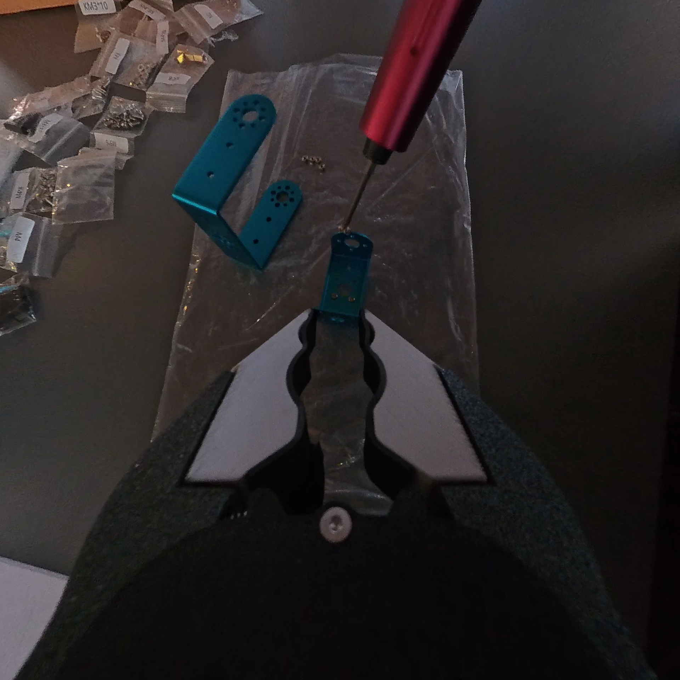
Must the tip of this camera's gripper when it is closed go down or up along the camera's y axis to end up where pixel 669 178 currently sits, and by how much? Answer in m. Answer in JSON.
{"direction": "up", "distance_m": 0.079}

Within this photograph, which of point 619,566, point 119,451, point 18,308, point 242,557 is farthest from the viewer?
point 18,308

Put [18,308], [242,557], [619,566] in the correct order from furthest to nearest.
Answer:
[18,308]
[619,566]
[242,557]

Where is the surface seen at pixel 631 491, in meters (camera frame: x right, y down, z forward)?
(0.135, 0.070, 0.132)

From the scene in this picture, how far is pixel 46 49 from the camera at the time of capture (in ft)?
0.82

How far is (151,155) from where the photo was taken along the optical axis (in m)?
0.21

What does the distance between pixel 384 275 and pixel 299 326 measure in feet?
0.25

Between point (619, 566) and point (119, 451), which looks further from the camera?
point (119, 451)

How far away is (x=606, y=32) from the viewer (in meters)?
0.20

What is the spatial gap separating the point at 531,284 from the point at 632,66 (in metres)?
0.17

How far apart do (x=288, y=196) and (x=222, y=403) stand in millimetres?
156

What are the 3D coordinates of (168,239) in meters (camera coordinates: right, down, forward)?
(-0.115, -0.067, 0.190)

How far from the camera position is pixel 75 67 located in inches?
9.48

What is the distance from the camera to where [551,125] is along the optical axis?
182mm

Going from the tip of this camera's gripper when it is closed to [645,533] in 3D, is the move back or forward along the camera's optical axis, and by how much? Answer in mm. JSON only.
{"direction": "back", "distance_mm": 25}

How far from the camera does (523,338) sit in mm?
153

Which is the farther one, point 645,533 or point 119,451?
point 119,451

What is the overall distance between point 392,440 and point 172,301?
0.17 m

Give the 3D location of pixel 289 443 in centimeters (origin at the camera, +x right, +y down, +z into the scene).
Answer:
(-1.2, 2.6, 7.0)

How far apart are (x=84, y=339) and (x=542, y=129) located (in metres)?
0.32

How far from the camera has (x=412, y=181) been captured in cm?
18.2

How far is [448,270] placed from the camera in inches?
6.53

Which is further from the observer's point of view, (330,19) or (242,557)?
(330,19)

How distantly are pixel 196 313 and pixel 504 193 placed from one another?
0.20 m

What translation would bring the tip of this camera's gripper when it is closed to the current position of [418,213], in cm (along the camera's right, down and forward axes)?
(4.8, -6.4, 2.4)

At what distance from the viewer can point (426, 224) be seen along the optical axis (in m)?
0.17

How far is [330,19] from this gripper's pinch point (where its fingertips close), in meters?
0.25
